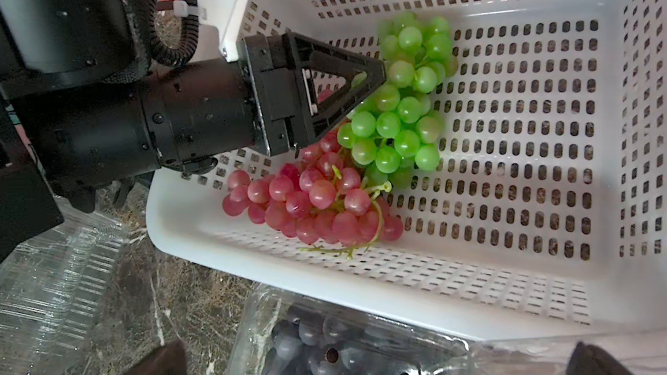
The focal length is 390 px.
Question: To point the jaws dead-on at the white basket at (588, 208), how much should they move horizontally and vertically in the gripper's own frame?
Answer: right by 0.144 m; down by 0.067 m

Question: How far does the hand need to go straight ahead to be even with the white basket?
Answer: about 0.156 m

